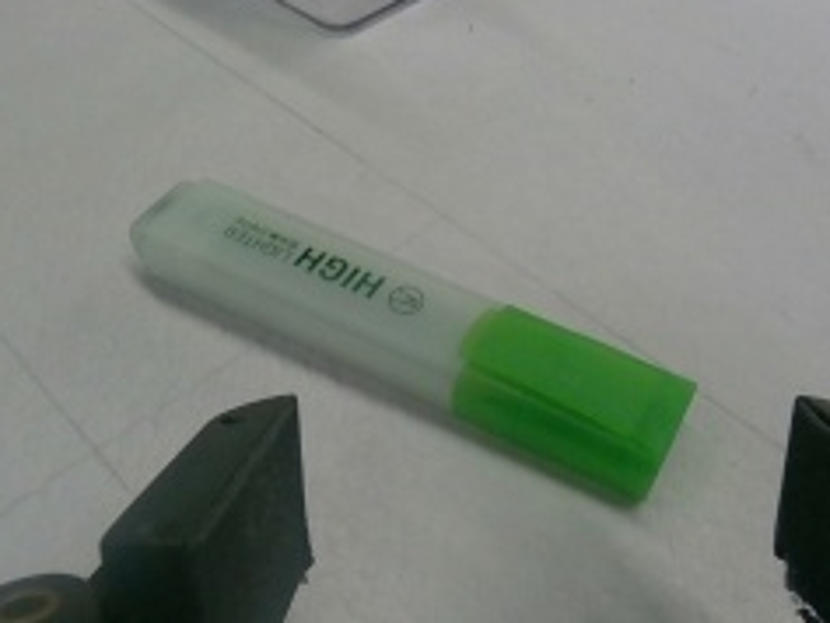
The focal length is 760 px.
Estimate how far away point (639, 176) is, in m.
0.191
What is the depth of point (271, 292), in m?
0.151
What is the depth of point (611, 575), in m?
0.133
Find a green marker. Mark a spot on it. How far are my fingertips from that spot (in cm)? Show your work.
Where the fingertips would meet: at (534, 464), depth ≈ 11.2 cm
Green marker: at (523, 379), depth ≈ 13.8 cm
Ahead = object depth - fingertip depth = 13.8 - 11.2 = 2.6 cm
Right of the fingertips ≈ 0.0 cm
Down from the fingertips ≈ -1.3 cm
Total distance = sqrt(ahead^2 + right^2 + down^2) = sqrt(2.6^2 + 0.0^2 + (-1.3)^2) = 2.9 cm
